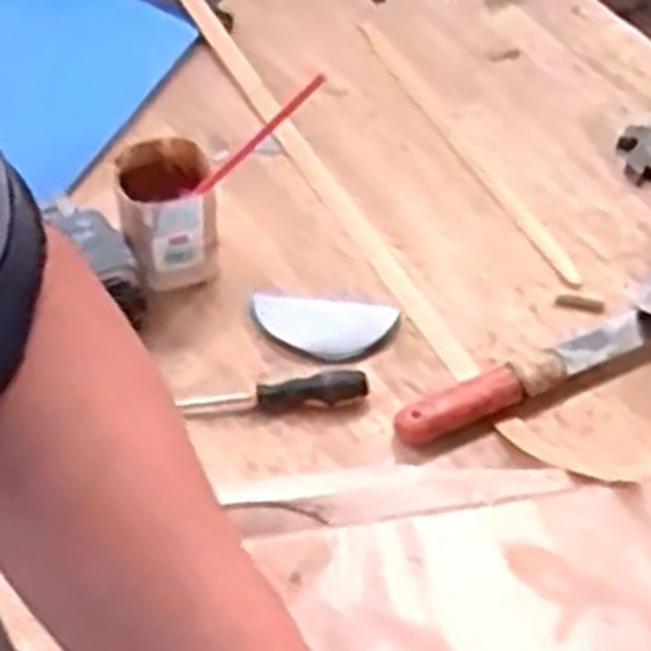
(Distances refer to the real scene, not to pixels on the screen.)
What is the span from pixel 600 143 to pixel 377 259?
266 mm

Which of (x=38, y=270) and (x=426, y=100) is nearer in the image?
(x=38, y=270)

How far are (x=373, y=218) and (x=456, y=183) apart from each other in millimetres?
87

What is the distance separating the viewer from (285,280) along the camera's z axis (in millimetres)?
928

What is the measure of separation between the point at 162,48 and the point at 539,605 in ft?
2.271

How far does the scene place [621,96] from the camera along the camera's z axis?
110.1 cm

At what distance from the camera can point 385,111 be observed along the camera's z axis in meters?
1.058

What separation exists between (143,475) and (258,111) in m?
0.734

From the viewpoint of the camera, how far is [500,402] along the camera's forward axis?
0.817 metres

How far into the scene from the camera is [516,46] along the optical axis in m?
1.124

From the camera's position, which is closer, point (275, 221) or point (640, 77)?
point (275, 221)

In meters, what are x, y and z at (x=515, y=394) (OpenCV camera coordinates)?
(0.139, 0.051, 0.822)

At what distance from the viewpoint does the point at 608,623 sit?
0.650 m

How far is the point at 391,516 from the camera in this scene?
2.341 ft

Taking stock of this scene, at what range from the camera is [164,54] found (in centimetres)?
111.9

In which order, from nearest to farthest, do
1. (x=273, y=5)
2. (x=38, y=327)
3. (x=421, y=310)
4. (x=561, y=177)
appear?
1. (x=38, y=327)
2. (x=421, y=310)
3. (x=561, y=177)
4. (x=273, y=5)

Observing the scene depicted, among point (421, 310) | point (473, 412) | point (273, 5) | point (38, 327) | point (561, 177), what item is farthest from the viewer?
point (273, 5)

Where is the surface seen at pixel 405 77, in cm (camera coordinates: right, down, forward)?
(7.6, -23.4, 109.1)

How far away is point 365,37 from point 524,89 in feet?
0.547

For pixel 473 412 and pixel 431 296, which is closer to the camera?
pixel 473 412

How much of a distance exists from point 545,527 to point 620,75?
57.2 cm

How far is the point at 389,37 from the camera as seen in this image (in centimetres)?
113.3

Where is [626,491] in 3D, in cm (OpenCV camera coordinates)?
(19.3, 10.6, 71.5)
